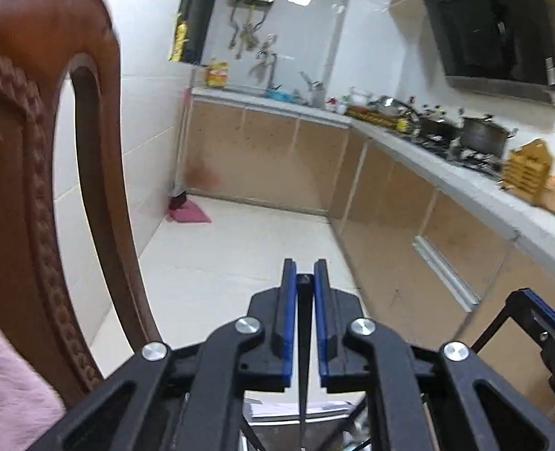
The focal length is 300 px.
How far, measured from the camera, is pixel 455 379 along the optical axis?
0.059m

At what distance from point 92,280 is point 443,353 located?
1.105 m

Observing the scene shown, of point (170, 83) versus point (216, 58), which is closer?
point (170, 83)

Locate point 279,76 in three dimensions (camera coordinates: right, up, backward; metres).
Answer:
(0.000, 1.230, -2.276)

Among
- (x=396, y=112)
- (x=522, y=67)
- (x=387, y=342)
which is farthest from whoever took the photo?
(x=396, y=112)

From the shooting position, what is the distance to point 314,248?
6.233ft

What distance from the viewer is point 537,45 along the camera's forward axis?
2.308ft

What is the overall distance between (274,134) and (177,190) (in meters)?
0.768

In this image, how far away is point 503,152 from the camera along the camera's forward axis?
986 mm

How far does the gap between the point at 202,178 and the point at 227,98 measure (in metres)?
0.627

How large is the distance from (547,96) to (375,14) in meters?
1.524

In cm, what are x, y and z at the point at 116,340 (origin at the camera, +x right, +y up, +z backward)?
(-62.1, -45.2, -97.6)

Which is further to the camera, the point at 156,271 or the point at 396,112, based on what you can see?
the point at 396,112

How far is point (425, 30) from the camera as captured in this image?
1.681 meters

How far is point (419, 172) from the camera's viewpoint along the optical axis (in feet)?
3.611

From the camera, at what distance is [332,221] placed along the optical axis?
2181 mm

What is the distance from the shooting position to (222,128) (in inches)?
79.24
